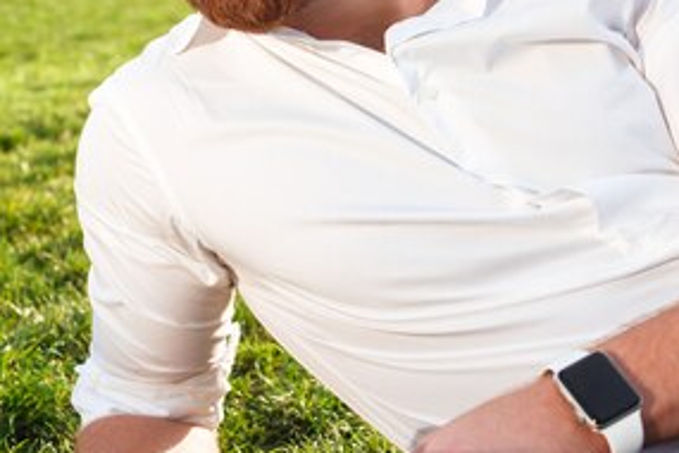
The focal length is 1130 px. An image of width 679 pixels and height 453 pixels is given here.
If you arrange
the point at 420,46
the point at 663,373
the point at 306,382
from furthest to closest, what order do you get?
the point at 306,382
the point at 420,46
the point at 663,373

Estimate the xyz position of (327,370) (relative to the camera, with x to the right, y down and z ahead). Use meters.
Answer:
(-0.02, 0.28, 2.21)

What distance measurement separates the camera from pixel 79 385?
86.4 inches

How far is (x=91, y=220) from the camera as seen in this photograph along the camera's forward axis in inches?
85.1

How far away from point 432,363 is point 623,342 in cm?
37

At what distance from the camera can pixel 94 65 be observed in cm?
834

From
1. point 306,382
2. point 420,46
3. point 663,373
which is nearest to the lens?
point 663,373

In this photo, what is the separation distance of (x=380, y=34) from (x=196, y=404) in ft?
2.70

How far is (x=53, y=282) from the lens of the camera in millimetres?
4022

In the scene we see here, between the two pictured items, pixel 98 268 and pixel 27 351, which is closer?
pixel 98 268

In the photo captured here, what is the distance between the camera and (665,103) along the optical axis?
2.07 m

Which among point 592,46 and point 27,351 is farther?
point 27,351

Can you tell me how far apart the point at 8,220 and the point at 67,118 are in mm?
2010

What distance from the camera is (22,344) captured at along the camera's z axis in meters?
3.45

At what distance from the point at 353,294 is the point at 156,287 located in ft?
1.30

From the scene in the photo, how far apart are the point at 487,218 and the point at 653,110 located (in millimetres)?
421

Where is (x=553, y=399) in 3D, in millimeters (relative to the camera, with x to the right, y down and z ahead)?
(307, 248, 1652)

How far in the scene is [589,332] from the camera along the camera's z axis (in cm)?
188

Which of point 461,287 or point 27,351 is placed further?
point 27,351

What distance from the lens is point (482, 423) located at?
1625 mm

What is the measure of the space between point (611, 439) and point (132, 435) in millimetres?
909

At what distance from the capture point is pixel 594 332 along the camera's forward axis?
188 cm

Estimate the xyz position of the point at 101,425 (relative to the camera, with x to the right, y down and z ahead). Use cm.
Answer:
(-45, 37, 212)
